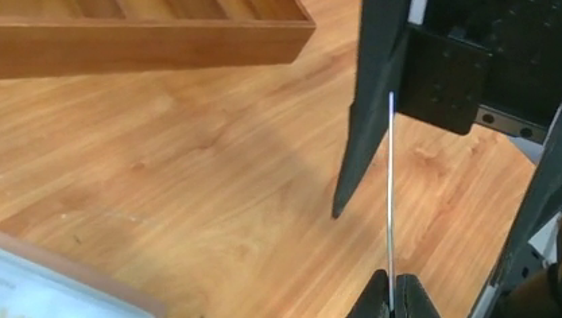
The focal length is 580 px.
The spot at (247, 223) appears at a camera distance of 17.1 inches.
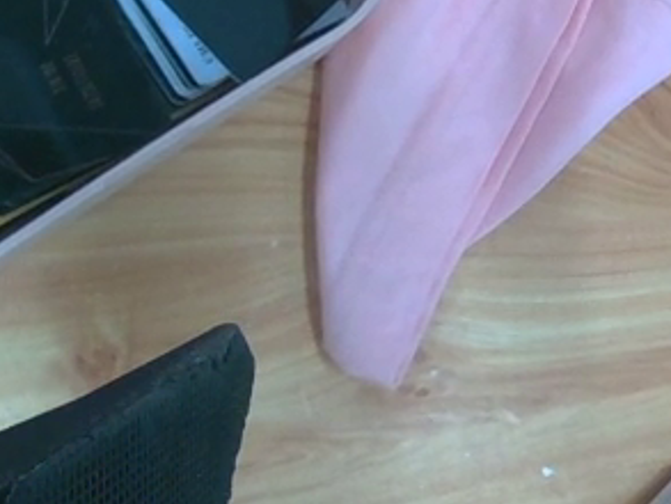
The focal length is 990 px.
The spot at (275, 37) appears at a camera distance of 10.9 inches.
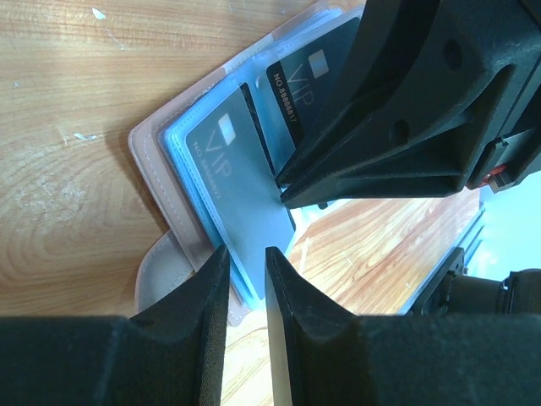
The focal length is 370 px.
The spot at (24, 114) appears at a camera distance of 3.9 inches.
